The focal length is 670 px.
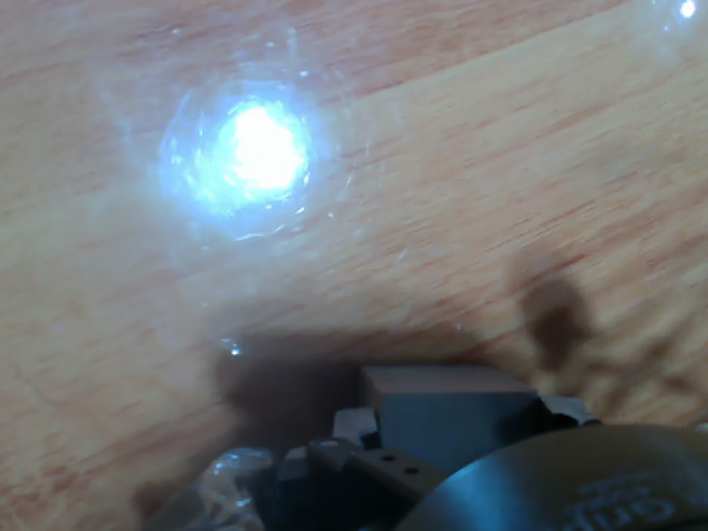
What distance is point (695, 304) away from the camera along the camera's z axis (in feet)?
0.852

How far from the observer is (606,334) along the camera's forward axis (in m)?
0.255

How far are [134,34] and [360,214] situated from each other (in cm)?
9.9

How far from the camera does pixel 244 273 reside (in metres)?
0.235

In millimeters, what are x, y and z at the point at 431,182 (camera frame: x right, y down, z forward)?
(28, -30, 244)

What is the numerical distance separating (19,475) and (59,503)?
0.016 metres

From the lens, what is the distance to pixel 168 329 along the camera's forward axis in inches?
9.10

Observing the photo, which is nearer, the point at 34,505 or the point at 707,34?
the point at 34,505

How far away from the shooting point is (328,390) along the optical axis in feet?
0.787

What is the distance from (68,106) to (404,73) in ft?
0.384

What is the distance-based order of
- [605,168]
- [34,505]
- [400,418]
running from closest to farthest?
[400,418] → [34,505] → [605,168]

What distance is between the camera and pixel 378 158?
0.241m

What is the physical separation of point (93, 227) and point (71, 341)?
4.0cm

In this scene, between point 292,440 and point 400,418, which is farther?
point 292,440

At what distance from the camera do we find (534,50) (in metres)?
0.249

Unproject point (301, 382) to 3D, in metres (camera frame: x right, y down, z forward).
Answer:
(-0.019, 0.042, 0.238)

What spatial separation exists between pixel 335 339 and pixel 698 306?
14.0 centimetres

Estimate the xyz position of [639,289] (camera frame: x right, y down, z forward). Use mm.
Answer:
(108, 9, 257)

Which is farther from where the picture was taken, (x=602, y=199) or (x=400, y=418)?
(x=602, y=199)

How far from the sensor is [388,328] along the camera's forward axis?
24.3cm

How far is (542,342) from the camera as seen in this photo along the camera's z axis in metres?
0.251

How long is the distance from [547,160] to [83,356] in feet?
0.592

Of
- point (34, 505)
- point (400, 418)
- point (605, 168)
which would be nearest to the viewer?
point (400, 418)
